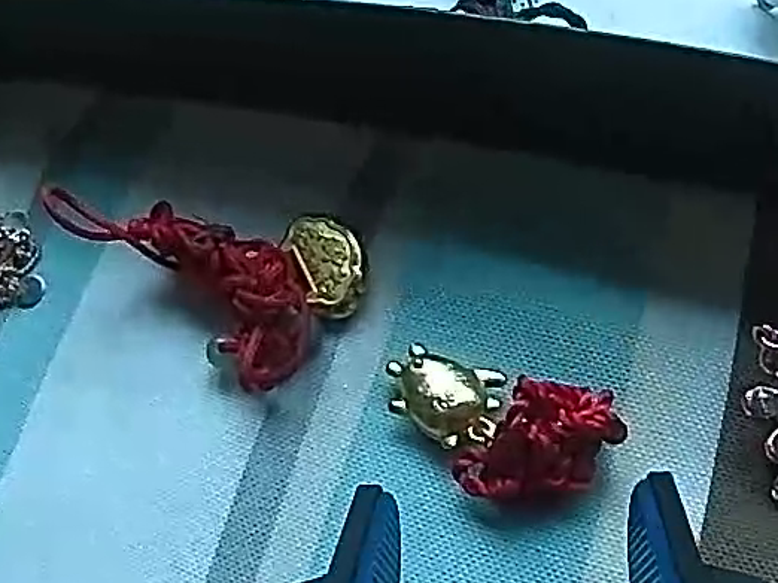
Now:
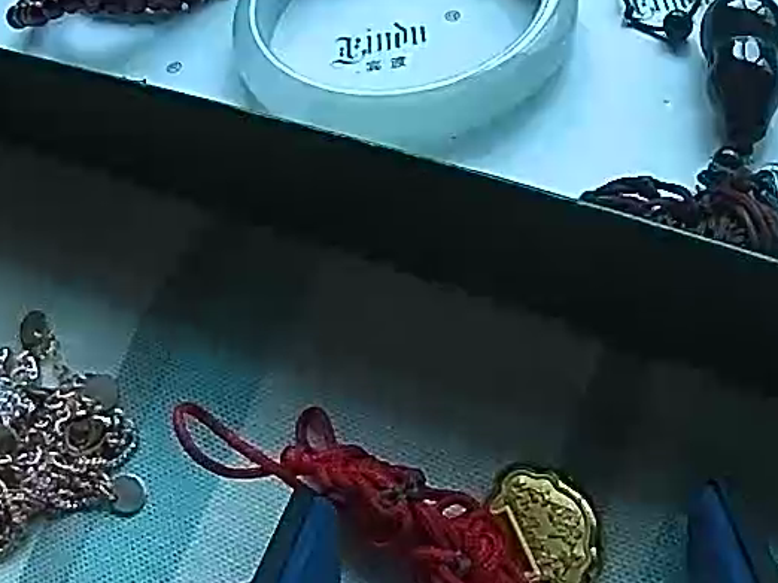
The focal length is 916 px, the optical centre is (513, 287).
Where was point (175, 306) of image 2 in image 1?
[69, 157]
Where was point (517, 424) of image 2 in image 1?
[310, 195]
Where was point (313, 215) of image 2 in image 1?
[161, 68]
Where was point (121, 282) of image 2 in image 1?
[32, 148]
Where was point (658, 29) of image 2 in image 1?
out of view
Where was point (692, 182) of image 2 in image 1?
[457, 11]
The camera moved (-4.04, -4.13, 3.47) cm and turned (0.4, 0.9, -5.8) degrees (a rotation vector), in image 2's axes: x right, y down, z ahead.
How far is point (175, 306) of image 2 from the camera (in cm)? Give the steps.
In image 1: (69, 157)
Lens distortion: too large to triangulate
Depth ≈ 15.0 cm
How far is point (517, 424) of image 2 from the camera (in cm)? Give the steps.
In image 1: (310, 195)
Lens distortion: small
With the camera's turn undone = (310, 195) rotated by (-0.4, -0.9, 5.8) degrees = (305, 180)
Disparity in y = 180 - 424 = -244 px
Pixels from centre = 180 - 287 = -107 px
Depth = (focal length × move down - pixels from centre × move ahead) / disparity = (916 × (-4.13) - (-107) × 3.47) / (-244) = (-3783.08 - (-371.29)) / (-244) = -3411.79 / (-244) = 14.0 cm
